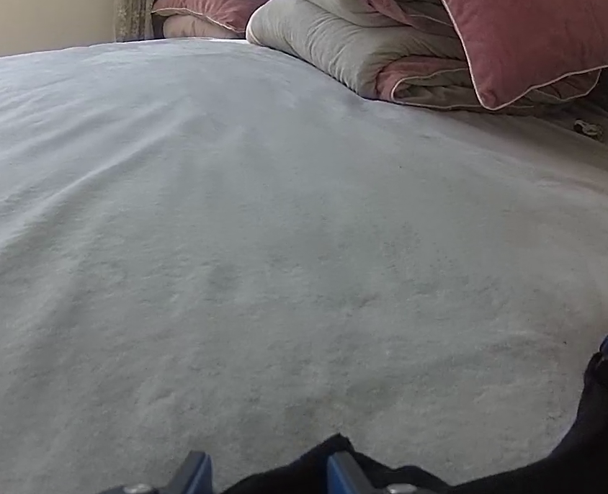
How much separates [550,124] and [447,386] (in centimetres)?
71.0

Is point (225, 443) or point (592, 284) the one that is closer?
point (225, 443)

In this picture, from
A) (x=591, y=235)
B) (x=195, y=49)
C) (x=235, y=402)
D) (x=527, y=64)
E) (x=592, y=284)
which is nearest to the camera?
(x=235, y=402)

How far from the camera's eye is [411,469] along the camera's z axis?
0.159 metres

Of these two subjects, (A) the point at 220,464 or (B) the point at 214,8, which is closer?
(A) the point at 220,464

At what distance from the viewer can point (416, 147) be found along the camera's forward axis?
500 millimetres

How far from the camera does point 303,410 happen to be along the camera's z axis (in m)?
0.179

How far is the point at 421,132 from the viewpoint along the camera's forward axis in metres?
0.566

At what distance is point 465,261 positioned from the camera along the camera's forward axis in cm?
30.3

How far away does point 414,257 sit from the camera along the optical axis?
299 millimetres

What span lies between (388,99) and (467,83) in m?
0.133

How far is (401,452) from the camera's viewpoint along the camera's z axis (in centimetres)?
16.7

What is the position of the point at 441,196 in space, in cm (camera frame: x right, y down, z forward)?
(10.2, -4.0, 39.3)

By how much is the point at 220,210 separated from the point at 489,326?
168 millimetres

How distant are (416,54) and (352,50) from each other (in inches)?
3.71

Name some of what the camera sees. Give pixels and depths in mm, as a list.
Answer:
- wide bed [145,235]: 280 mm
- rolled grey quilt [337,26]: 801 mm

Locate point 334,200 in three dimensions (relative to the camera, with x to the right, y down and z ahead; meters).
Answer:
(0.020, -0.031, 0.359)

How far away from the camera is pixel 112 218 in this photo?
295 mm
